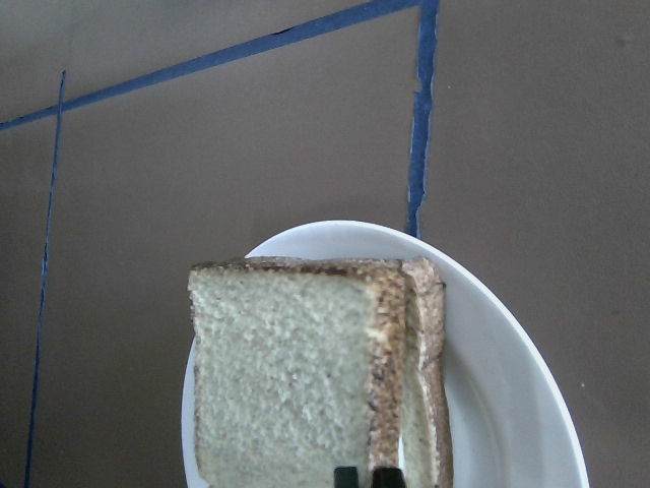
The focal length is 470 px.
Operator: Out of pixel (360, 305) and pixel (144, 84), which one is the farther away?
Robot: pixel (144, 84)
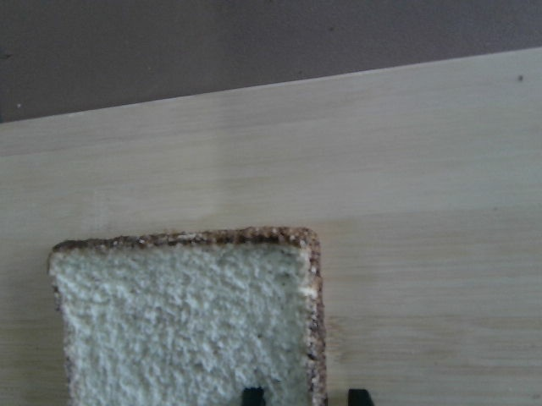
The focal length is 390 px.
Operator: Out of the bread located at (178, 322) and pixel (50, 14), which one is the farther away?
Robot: pixel (50, 14)
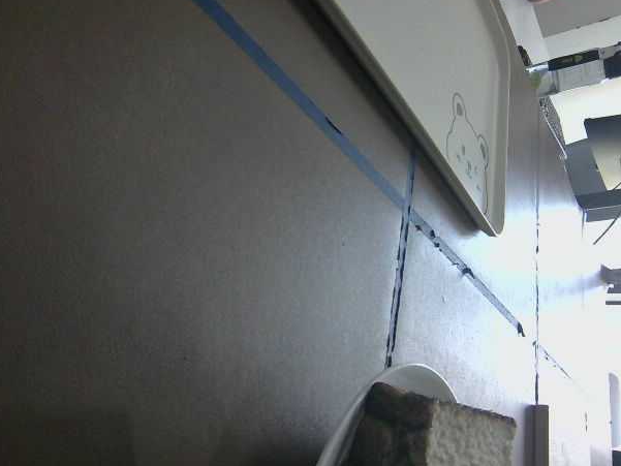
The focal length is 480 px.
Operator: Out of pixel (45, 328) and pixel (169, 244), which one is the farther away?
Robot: pixel (169, 244)
